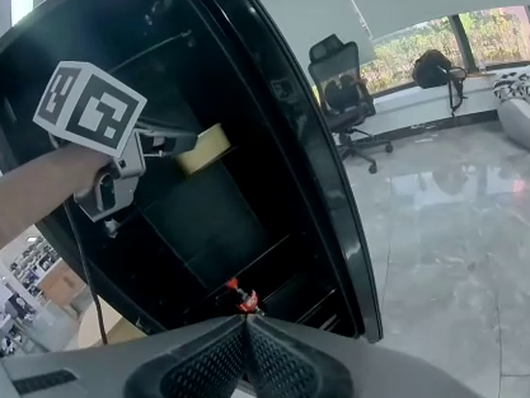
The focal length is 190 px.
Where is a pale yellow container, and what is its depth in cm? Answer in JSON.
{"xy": [206, 145], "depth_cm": 31.0}
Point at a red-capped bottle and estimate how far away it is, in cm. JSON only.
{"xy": [245, 299], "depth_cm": 46.3}
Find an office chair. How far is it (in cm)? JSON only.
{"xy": [342, 96], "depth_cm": 135.5}
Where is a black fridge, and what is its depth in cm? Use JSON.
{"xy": [261, 96], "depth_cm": 22.6}
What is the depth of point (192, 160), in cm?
31.3
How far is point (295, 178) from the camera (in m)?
0.287
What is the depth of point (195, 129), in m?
0.481
